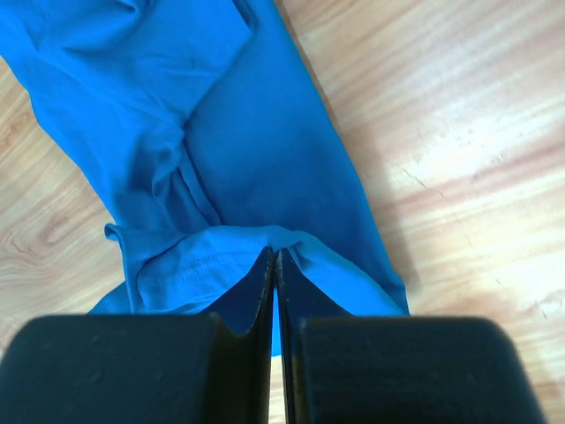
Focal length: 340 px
1. Looking at this photo, what's the depth of the spot at x=404, y=130 in m? No need to be exact.
0.19 m or so.
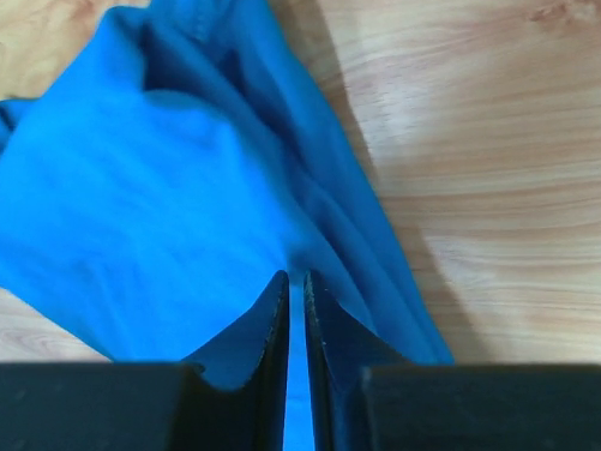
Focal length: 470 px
2. Looking at this photo, what's the depth of the spot at x=109, y=245 in m? No need to be exact.
0.18 m or so.
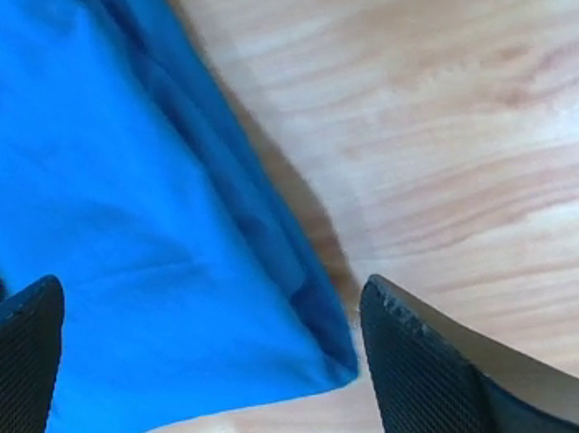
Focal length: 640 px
3. Looking at this photo, what's the depth of the spot at x=247, y=364 in m? No need to be exact.
0.25 m or so.
